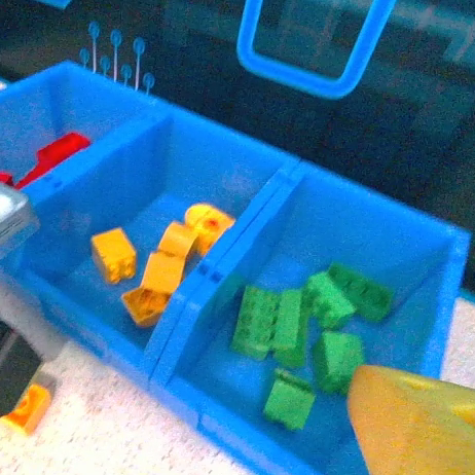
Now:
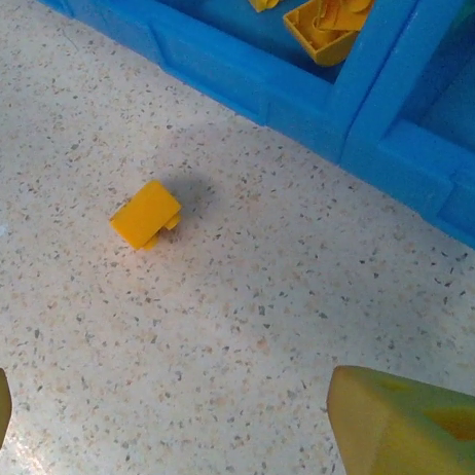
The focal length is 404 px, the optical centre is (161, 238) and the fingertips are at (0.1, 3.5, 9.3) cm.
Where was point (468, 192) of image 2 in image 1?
[206, 417]
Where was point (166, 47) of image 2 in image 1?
[48, 310]
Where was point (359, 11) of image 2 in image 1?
[160, 304]
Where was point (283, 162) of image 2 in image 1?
[117, 387]
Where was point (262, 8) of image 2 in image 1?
[110, 283]
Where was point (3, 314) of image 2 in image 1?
out of view
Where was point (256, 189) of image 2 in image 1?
[99, 405]
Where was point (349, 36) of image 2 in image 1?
[156, 314]
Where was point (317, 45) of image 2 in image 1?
[139, 316]
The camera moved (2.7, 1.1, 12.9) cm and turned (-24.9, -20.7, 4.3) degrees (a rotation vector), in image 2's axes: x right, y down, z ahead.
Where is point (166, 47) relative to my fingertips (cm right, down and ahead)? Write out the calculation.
Same point in image 1: (48, 310)
Lens distortion: small
With the camera's turn undone = (48, 310) rotated by (24.9, 20.7, -4.3) degrees = (197, 133)
Parallax in y = 133 - 47 = 86 px
Pixels from centre = 133 - 238 = -105 px
Depth = (focal length * move down - pixels from centre * move ahead) / parallax = (404 * 1.1 - (-105) * 12.9) / 86 = (444.4 - (-1354.5)) / 86 = 1798.9 / 86 = 20.9 cm
Right of the camera = (x - centre x) * depth / focal length = (166 - 161) * 20.9 / 404 = 0.3 cm
Down from the camera = (y - centre y) * depth / focal length = (47 - 238) * 20.9 / 404 = -9.9 cm
From the fingertips = (right, down, depth) - fingertips = (0.3, -9.9, 20.9) - (0.1, 3.5, 9.3) = (0.2, -13.4, 11.6) cm
Would the fingertips close on that exact spot? no
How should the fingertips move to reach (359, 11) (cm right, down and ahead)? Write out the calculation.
Same point in image 1: (160, 304)
Lens distortion: small
With the camera's turn undone = (160, 304) rotated by (24.9, 20.7, -4.3) degrees = (315, 115)
Parallax in y = 115 - 11 = 104 px
Pixels from centre = 115 - 238 = -123 px
Depth = (focal length * move down - pixels from centre * move ahead) / parallax = (404 * 1.1 - (-123) * 12.9) / 104 = (444.4 - (-1586.7)) / 104 = 2031.1 / 104 = 19.5 cm
Right of the camera: about 9.7 cm
Down from the camera: about -11.1 cm
From the fingertips = (right, down, depth) - fingertips = (9.7, -11.1, 19.5) - (0.1, 3.5, 9.3) = (9.6, -14.6, 10.2) cm
Would the fingertips close on that exact spot? no
